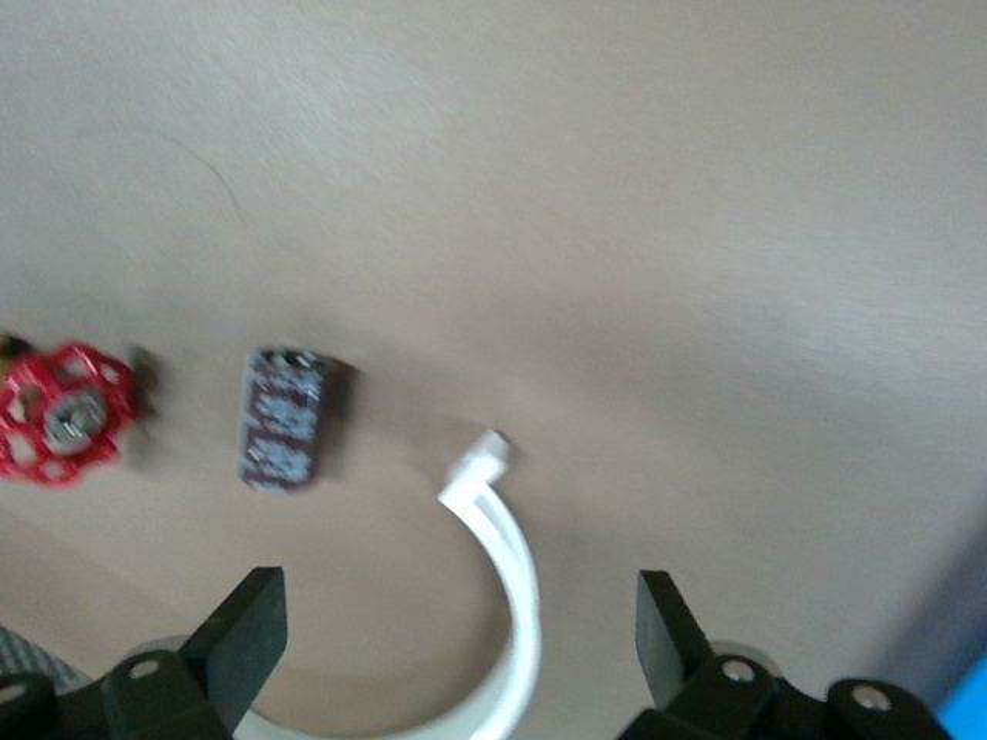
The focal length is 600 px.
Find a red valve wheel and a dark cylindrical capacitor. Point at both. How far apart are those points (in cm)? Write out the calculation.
Red valve wheel: at (62, 413), depth ≈ 19.7 cm
Dark cylindrical capacitor: at (289, 418), depth ≈ 20.4 cm
Gap in the image plane ≈ 7.4 cm
Depth gap = 20.4 - 19.7 = 0.7 cm
Straight-line distance = √(gap in the image plane² + depth gap²) = √(7.4² + 0.7²) = 7.4 cm
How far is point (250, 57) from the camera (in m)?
0.20
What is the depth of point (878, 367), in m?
0.22
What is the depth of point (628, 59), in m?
0.20
